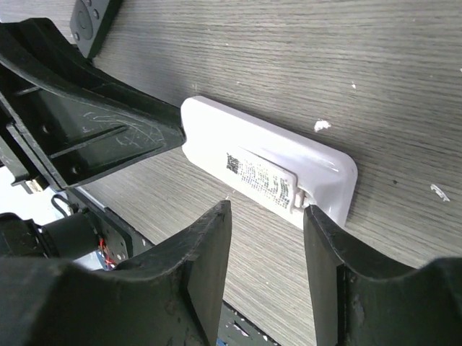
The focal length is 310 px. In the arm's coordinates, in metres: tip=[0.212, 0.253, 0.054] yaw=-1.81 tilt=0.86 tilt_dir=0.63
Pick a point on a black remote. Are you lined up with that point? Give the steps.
Black remote: at (94, 14)
Going straight down, the gripper lands at: (291, 196)
Offset right in the image ≈ -0.213 m
Offset up in the image ≈ 0.099 m
Image right, in the arm's axes = (cos(yaw), sin(yaw)) = (cos(-1.81), sin(-1.81)) = (-0.237, -0.972)
Image up, in the arm's axes = (-sin(yaw), cos(yaw)) = (0.972, -0.237)
Move = offset right × image right + offset up × image up = -0.213 × (-0.237, -0.972) + 0.099 × (0.972, -0.237) = (0.147, 0.184) m
Goal = tip + move = (0.212, 0.253) + (0.147, 0.184) = (0.359, 0.437) m
Distance to move = √(0.147² + 0.184²) = 0.236 m
Lined up (within 0.02 m)? 0.236 ≥ 0.02, so no
